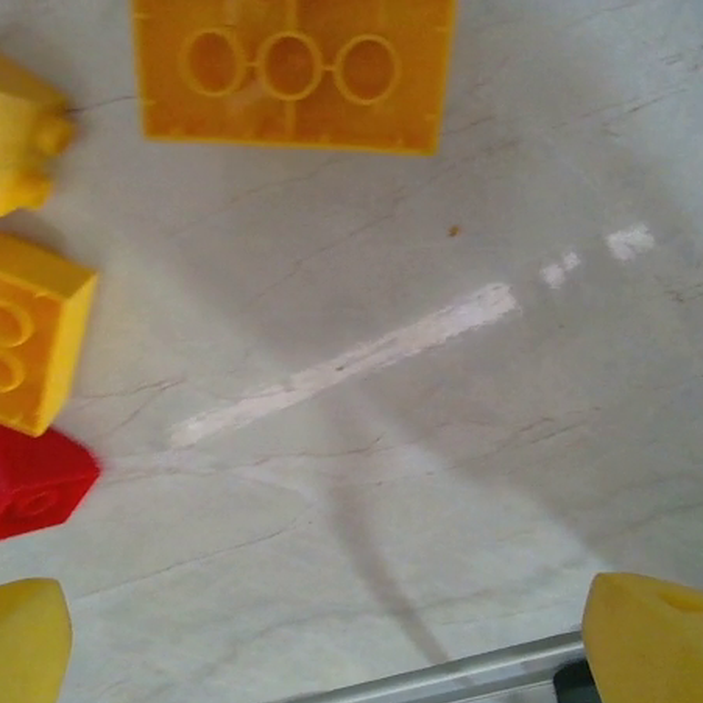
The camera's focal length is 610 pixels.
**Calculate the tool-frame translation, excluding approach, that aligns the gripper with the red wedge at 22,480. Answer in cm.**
left 9.1 cm, down 3.8 cm

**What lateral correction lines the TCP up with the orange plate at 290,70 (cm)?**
left 0.7 cm

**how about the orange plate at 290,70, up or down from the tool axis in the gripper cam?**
up

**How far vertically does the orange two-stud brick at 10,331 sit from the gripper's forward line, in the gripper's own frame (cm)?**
up 1.1 cm

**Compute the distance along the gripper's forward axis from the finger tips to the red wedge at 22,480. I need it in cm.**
8.4 cm

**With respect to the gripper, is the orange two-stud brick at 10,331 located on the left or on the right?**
left

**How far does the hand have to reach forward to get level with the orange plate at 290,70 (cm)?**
7.4 cm

